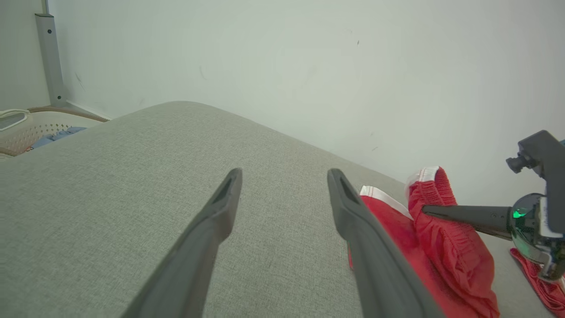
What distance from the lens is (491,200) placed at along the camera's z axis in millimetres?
622

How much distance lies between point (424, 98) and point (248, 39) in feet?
1.588

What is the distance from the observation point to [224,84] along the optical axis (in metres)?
0.618

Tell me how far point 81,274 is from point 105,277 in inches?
0.67

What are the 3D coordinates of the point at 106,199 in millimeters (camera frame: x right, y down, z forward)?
(-174, 48, 208)

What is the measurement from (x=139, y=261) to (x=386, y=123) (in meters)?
0.608

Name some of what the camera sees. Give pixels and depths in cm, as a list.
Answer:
- garment (445, 247): 21.4 cm

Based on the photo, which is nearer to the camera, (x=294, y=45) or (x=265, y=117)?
(x=294, y=45)

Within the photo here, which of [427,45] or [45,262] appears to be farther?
[427,45]

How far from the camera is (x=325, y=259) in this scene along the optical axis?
0.224 metres

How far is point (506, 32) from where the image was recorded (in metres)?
0.461

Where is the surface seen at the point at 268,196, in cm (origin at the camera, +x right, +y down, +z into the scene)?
(-1.5, 5.8, 27.3)

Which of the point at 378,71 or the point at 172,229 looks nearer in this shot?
the point at 172,229

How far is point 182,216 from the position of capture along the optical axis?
0.217 meters

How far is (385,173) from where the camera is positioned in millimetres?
648

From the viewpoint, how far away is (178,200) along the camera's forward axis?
23.1cm

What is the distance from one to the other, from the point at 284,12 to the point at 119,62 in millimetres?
518

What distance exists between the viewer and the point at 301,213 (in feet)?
0.870
